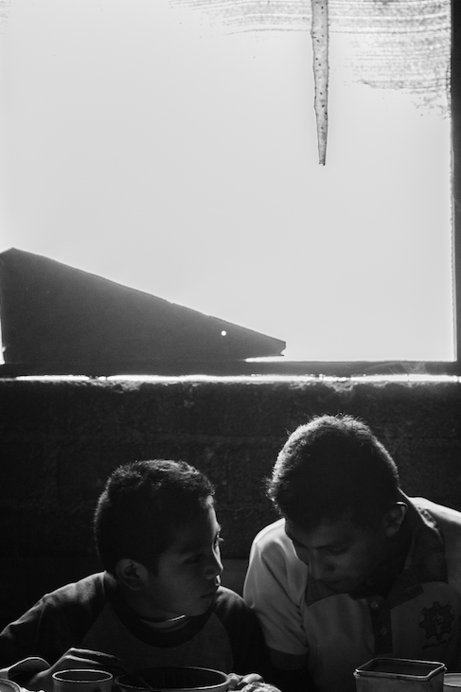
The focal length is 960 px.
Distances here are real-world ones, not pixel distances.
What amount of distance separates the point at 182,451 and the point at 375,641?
817 mm

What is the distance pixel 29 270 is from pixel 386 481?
1.28 m

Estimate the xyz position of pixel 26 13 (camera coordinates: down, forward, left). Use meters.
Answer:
(-0.98, 2.81, 0.60)

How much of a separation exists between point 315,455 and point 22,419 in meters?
0.99

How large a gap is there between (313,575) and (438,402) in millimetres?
796

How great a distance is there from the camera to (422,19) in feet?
9.10

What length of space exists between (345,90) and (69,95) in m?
0.82

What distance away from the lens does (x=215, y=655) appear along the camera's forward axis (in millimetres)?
2089

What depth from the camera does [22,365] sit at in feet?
9.14

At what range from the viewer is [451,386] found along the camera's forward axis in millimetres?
2653

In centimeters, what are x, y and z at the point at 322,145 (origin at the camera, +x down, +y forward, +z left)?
(-59, 280, -27)

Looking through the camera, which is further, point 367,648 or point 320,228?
point 320,228

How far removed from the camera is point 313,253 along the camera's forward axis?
280 centimetres

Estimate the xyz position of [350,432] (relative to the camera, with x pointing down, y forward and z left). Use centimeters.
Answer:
(19, 211, -26)

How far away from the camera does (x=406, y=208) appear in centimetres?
280

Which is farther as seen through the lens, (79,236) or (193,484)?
(79,236)

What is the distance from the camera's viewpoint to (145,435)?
2681mm

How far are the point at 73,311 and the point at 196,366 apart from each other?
39cm

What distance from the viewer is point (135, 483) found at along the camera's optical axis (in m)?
2.18

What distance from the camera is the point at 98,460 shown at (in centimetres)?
269

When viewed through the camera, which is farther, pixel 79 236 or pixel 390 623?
pixel 79 236
